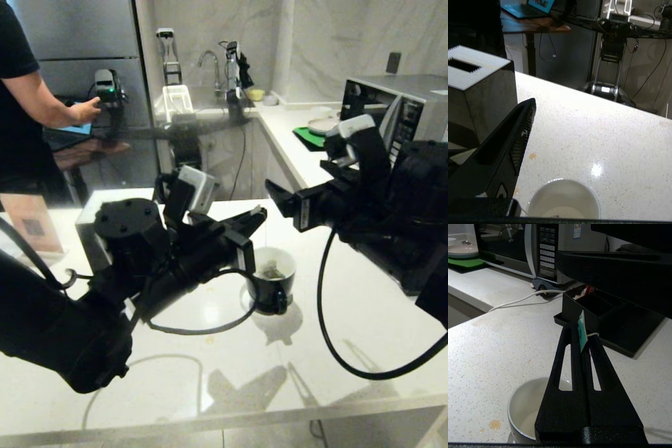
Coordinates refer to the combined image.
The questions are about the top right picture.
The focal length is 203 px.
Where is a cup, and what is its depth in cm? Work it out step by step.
Position in the image: (563, 201)
Edge pixels: (531, 196), (597, 200)
Span in pixels = √((597 − 531)² + (200 − 196)²) = 66 px
Real span ≈ 8.4 cm
Distance = focal length × real span / span in pixels = 203 × 8.4 / 66 = 25.8 cm
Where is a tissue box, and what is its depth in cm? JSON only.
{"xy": [459, 90], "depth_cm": 31.7}
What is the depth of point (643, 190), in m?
0.38
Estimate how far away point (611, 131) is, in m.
0.50
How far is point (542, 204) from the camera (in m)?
0.26
